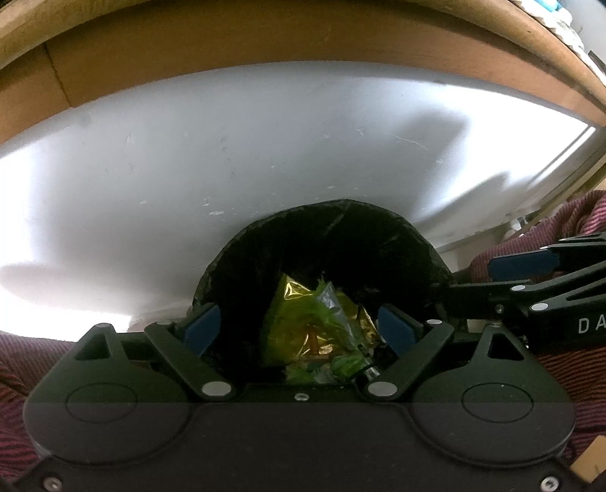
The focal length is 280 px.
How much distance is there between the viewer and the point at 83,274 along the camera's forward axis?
0.826ft

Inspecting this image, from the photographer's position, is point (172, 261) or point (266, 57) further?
point (172, 261)

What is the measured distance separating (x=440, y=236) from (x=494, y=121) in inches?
15.89

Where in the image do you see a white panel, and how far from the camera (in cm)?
[264, 151], 19.4 cm

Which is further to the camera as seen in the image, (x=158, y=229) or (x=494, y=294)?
(x=158, y=229)

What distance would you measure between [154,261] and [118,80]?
0.233 meters

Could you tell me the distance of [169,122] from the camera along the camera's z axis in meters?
0.141

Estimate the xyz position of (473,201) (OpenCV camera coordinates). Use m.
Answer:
(0.329, -0.071, 0.467)

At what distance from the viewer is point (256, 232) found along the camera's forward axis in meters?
0.270

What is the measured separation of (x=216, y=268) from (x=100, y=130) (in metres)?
0.153

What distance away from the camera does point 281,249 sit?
0.309 metres

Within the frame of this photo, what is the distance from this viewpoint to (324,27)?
0.096 metres

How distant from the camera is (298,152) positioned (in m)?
0.208

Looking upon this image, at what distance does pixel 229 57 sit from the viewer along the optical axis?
0.100m

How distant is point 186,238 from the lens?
0.263 m

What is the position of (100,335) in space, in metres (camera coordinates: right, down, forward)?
(-0.070, 0.034, 0.076)

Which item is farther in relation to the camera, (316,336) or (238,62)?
(316,336)

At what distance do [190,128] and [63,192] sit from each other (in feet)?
0.354
